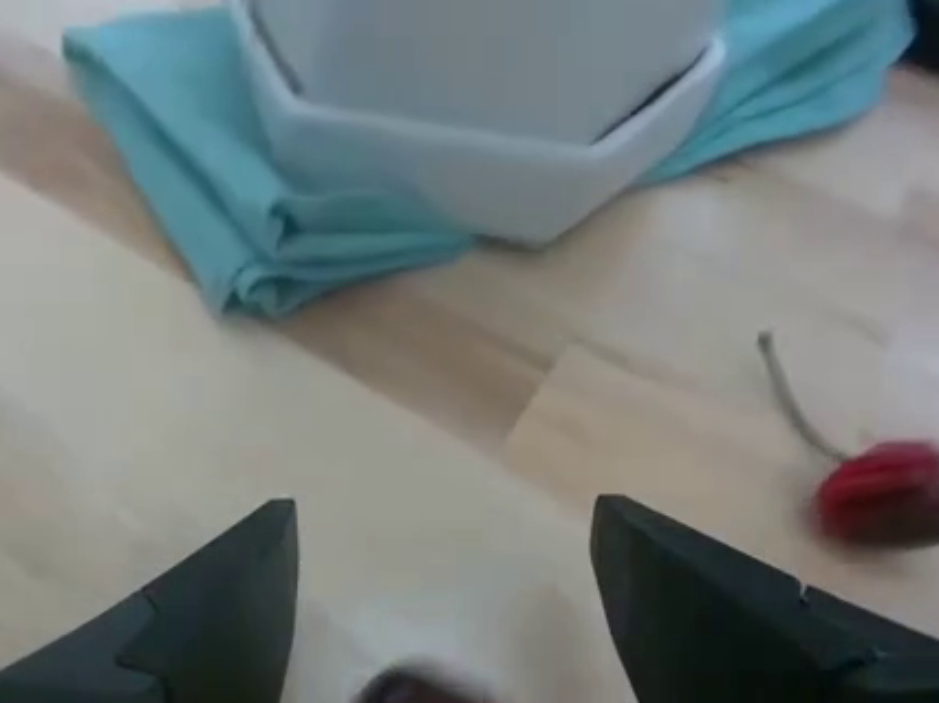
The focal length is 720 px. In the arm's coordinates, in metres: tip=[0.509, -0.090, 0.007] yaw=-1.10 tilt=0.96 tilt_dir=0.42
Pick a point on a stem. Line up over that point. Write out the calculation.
Stem: at (801, 422)
Where the gripper would land: (430, 574)
Error right in the image ≈ 0.082 m
Error up in the image ≈ 0.037 m
Image right, in the arm's axes = (cos(yaw), sin(yaw)) = (cos(-1.10), sin(-1.10)) = (0.454, -0.891)
Image up, in the arm's axes = (-sin(yaw), cos(yaw)) = (0.891, 0.454)
Move = error right · image right + error up · image up = 0.082 · (0.454, -0.891) + 0.037 · (0.891, 0.454) = (0.070, -0.056) m
New position = tip + move = (0.509, -0.090) + (0.070, -0.056) = (0.579, -0.146) m
Length of the move = √(0.070² + (-0.056)²) = 0.090 m
Lined up to begin with (within 0.02 m)? 0.090 ≥ 0.02, so no
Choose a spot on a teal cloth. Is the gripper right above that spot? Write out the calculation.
Teal cloth: at (276, 241)
Where the gripper would land: (430, 574)
Error right in the image ≈ -0.031 m
Error up in the image ≈ 0.061 m
Image right, in the arm's axes = (cos(yaw), sin(yaw)) = (cos(-1.10), sin(-1.10)) = (0.454, -0.891)
Image up, in the arm's axes = (-sin(yaw), cos(yaw)) = (0.891, 0.454)
Move = error right · image right + error up · image up = -0.031 · (0.454, -0.891) + 0.061 · (0.891, 0.454) = (0.040, 0.055) m
New position = tip + move = (0.509, -0.090) + (0.040, 0.055) = (0.549, -0.035) m
Length of the move = √(0.040² + 0.055²) = 0.068 m
Lined up (within 0.02 m)? 0.068 ≥ 0.02, so no
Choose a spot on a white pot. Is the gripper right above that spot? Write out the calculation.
White pot: at (512, 67)
Where the gripper would land: (430, 574)
Error right in the image ≈ 0.014 m
Error up in the image ≈ 0.086 m
Image right, in the arm's axes = (cos(yaw), sin(yaw)) = (cos(-1.10), sin(-1.10)) = (0.454, -0.891)
Image up, in the arm's axes = (-sin(yaw), cos(yaw)) = (0.891, 0.454)
Move = error right · image right + error up · image up = 0.014 · (0.454, -0.891) + 0.086 · (0.891, 0.454) = (0.083, 0.027) m
New position = tip + move = (0.509, -0.090) + (0.083, 0.027) = (0.592, -0.063) m
Length of the move = √(0.083² + 0.027²) = 0.087 m
Lined up (within 0.02 m)? 0.087 ≥ 0.02, so no
